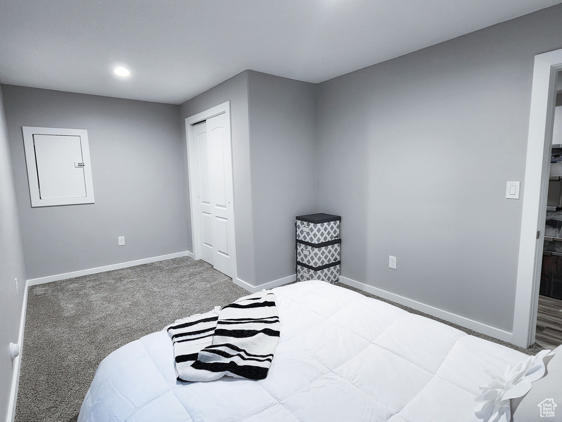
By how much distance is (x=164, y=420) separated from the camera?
3.28 ft

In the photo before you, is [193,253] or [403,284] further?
[193,253]

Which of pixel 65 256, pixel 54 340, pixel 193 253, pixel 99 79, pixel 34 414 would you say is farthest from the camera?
pixel 193 253

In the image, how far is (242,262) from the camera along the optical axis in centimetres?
351

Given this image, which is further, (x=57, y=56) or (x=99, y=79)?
(x=99, y=79)

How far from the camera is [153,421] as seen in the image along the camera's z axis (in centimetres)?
100

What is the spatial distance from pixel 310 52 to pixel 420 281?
91.3 inches

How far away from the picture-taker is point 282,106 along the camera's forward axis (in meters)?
3.39

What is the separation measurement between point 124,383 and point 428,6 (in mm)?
2669

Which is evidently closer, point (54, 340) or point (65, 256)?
point (54, 340)

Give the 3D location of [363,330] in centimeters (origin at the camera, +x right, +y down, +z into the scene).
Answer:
(40, 59, 149)

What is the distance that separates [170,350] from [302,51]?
98.9 inches

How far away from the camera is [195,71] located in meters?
3.11

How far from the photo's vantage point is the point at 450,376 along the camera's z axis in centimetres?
114

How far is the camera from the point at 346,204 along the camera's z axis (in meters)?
3.46

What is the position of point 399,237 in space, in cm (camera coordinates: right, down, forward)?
(116, 26, 297)

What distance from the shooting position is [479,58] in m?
2.31

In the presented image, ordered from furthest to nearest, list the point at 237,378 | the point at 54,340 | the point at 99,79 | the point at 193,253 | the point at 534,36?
the point at 193,253 → the point at 99,79 → the point at 54,340 → the point at 534,36 → the point at 237,378

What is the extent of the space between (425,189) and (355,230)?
905 mm

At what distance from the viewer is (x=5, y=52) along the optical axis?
2.54 m

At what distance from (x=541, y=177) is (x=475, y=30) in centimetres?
120

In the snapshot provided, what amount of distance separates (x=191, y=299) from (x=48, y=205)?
7.38ft

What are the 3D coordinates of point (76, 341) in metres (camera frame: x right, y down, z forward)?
(-1.68, 1.07, 2.48)
